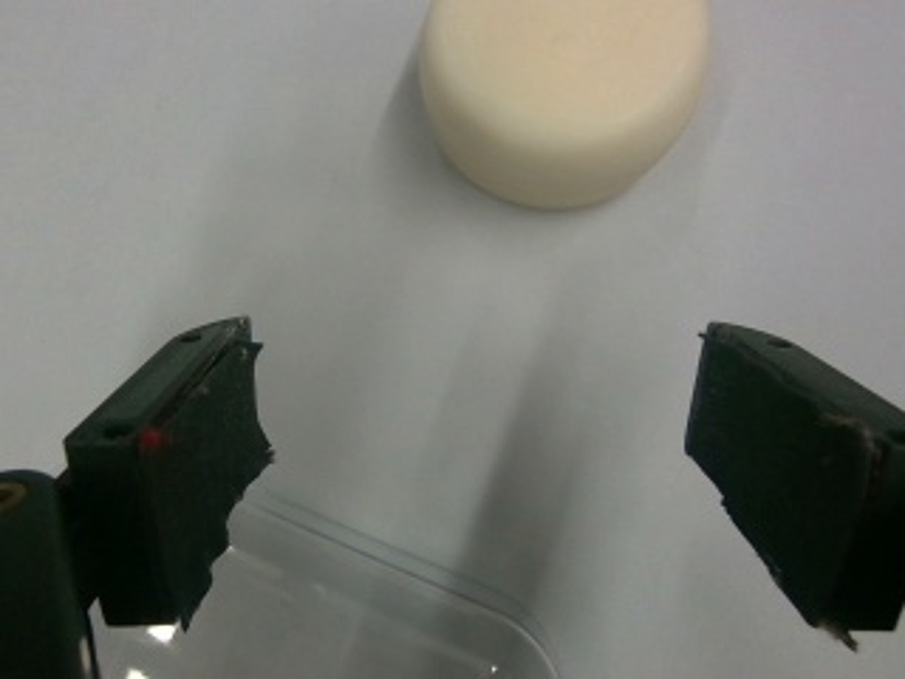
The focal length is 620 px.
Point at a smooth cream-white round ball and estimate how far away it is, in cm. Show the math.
Location: (561, 77)
Endpoints: (425, 104), (694, 104)
Apparent size = 694 - 425 = 269 px
Actual size ≈ 6.0 cm
Depth = focal length · actual size / apparent size = 620 · 6.0 / 269 = 13.8 cm
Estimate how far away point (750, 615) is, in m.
0.143
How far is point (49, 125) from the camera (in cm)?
19.0
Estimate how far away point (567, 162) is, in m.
0.137
